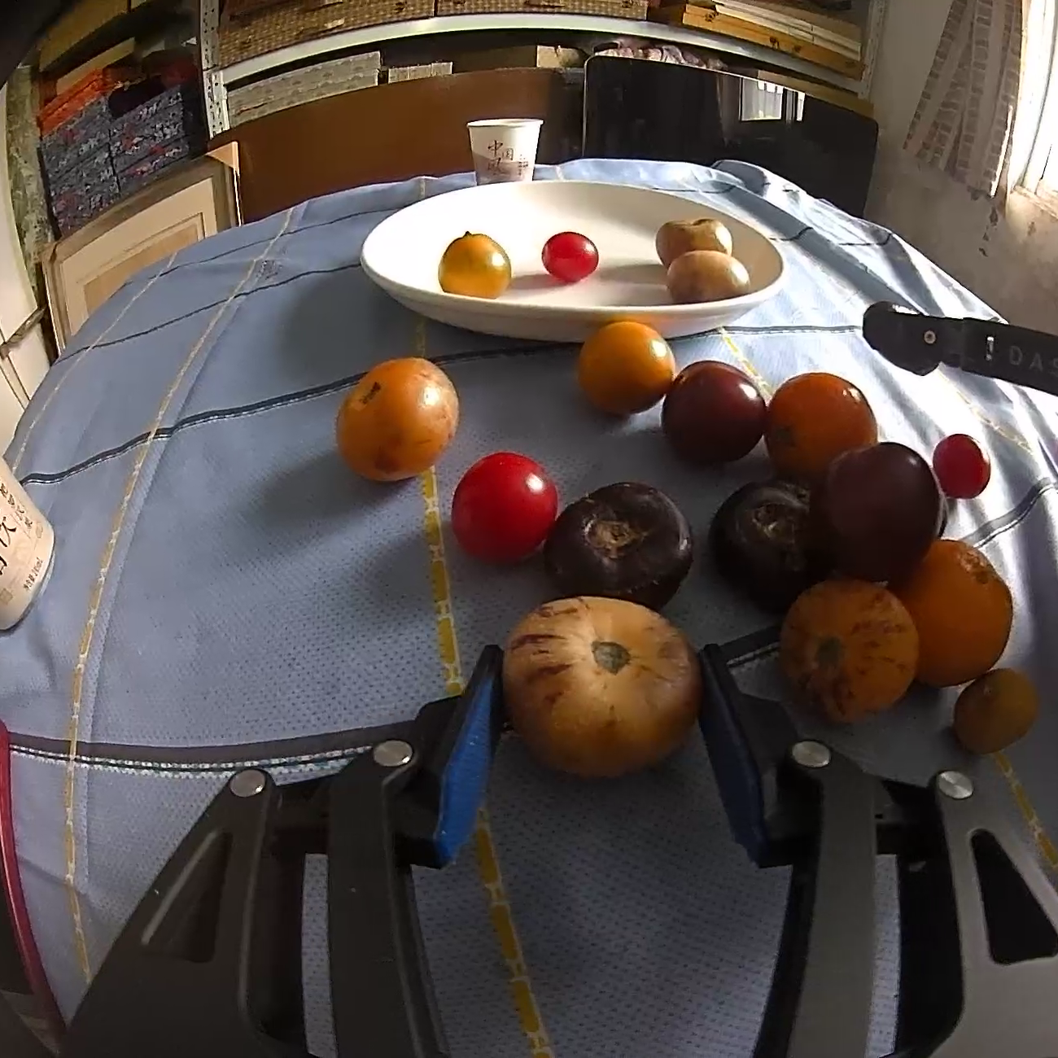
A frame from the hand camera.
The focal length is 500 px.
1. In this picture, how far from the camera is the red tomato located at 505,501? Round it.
14 centimeters
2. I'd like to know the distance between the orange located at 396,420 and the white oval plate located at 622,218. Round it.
30 centimeters
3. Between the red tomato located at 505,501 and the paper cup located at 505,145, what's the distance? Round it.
42 centimeters
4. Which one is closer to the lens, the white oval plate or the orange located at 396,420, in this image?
The orange
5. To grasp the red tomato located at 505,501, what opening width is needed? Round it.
3 centimeters
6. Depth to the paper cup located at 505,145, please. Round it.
36 centimeters
